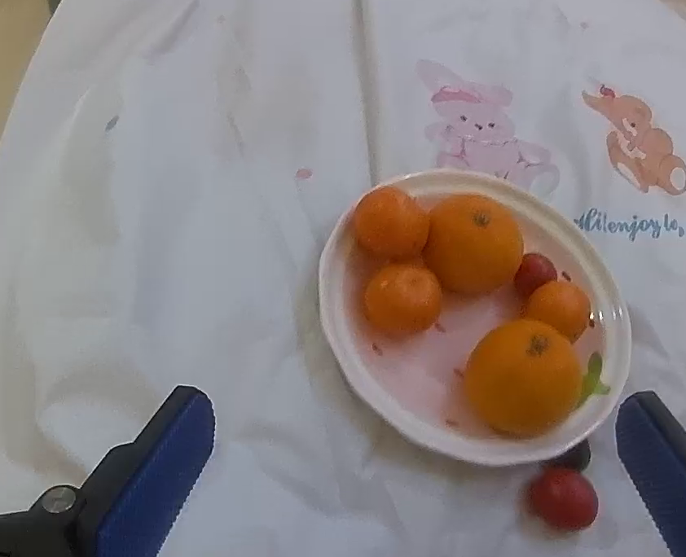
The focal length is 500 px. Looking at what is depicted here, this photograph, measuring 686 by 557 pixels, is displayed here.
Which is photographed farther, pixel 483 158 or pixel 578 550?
pixel 483 158

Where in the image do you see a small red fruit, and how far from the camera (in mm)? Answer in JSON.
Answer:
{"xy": [534, 275], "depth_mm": 296}

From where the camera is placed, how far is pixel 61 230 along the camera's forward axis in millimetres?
265

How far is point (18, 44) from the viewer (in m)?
0.608

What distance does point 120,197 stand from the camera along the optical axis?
270 millimetres

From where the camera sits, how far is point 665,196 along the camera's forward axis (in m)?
0.372

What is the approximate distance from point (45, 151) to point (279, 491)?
10.17 inches

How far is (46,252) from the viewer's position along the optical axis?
10.21 inches

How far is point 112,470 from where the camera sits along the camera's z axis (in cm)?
7.9

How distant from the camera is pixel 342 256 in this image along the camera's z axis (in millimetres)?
287

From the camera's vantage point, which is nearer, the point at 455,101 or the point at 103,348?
the point at 103,348

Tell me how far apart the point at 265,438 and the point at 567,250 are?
0.762 feet

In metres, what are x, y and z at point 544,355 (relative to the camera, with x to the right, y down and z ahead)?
(0.099, 0.039, 0.233)

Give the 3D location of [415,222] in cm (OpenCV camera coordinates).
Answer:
(4.0, -3.1, 27.7)

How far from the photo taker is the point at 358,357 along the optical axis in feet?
0.847

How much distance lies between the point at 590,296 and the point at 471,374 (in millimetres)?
119

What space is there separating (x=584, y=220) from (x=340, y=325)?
0.679 ft

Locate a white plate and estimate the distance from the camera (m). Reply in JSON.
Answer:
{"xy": [606, 317], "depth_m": 0.294}

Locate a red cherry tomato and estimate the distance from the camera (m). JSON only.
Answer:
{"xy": [565, 499], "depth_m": 0.222}

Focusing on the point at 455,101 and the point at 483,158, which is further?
the point at 455,101

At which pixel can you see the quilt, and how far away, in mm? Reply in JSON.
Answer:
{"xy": [248, 97], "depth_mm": 357}
